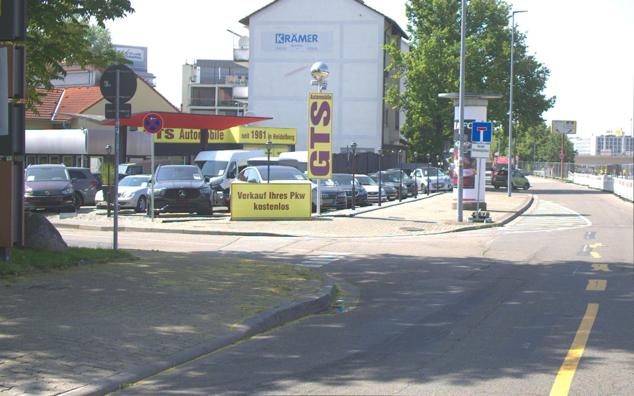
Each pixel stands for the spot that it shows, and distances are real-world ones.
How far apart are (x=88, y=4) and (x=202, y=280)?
4.76 meters

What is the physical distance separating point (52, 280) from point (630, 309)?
6853mm

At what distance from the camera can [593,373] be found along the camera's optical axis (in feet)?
29.2

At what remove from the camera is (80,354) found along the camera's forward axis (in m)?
9.18

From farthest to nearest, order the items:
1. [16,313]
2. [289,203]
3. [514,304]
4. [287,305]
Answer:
[289,203] > [514,304] > [287,305] > [16,313]

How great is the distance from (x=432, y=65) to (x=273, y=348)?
225 feet

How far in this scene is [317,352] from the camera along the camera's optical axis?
10295 millimetres

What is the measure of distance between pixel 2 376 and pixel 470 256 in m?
13.5

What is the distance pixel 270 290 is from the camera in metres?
13.8

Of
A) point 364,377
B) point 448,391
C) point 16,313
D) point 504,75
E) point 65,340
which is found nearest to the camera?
point 448,391

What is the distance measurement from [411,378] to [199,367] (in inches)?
72.4

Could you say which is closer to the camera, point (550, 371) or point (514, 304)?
point (550, 371)

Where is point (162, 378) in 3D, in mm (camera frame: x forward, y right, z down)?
(8891, -1198, 1443)

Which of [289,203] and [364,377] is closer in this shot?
[364,377]

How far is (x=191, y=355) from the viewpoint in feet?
31.8

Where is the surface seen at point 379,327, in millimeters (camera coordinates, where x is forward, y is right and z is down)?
(11767, 675, 1383)

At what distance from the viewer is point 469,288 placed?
1539 centimetres

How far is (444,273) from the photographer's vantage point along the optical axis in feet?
56.7

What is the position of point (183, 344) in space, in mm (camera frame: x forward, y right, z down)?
(10105, -1174, 1333)

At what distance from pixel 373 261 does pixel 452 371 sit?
10.4 metres

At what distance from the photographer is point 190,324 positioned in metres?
11.1

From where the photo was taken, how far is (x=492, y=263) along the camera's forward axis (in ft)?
62.9

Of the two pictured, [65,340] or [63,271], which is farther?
[63,271]
